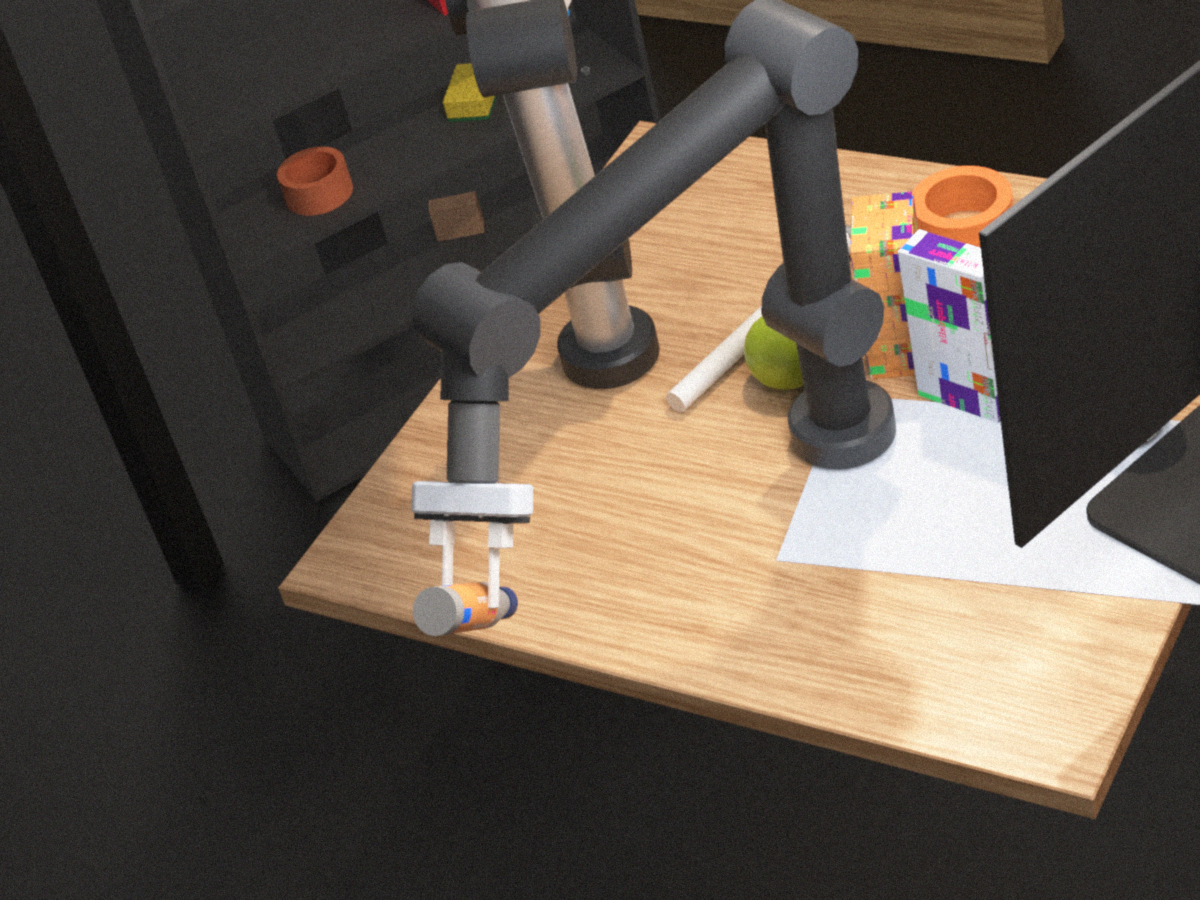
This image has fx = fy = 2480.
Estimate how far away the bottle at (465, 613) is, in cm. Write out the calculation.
Physical size ≈ 4.0 cm
Edge pixels: (462, 584), (468, 630)
Size in pixels = √((468 − 462)² + (630 − 584)²) = 46 px
Depth = focal length × physical size ÷ size in pixels = 2480 × 4.0 ÷ 46 = 215.7 cm
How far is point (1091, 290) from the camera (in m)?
1.986
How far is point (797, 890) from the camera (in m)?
3.022
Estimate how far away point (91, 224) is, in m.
4.401
